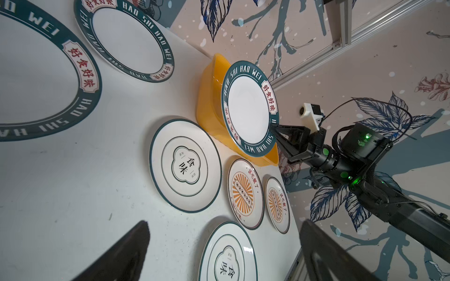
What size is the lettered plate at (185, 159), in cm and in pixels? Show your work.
Actual span ≈ 17.7 cm
Edge pixels: (173, 119), (196, 211)
Apparent span = √((196 − 173)² + (211 − 119)²) = 95 px
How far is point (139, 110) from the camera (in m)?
0.292
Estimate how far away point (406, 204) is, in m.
0.280
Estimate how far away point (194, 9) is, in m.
0.431
